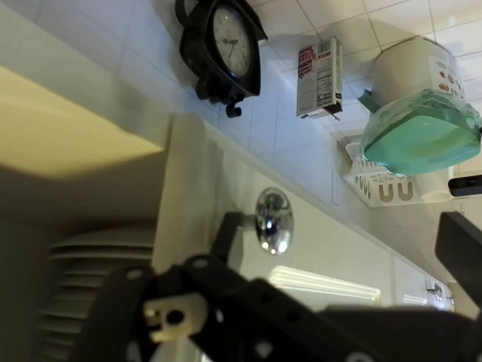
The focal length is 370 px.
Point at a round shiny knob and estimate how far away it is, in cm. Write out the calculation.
Pixel: (274, 215)
Edges: (269, 188), (279, 254)
Apparent size = sqrt((279 - 269)**2 + (254 - 188)**2) = 67 px
True size ~ 2.9 cm
Depth = focal length * true size / apparent size = 370 * 2.9 / 67 = 16.0 cm
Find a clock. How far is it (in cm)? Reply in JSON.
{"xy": [223, 33], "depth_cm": 64.9}
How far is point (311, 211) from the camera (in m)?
0.241
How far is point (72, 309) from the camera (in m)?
0.287
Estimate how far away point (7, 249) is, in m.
0.317
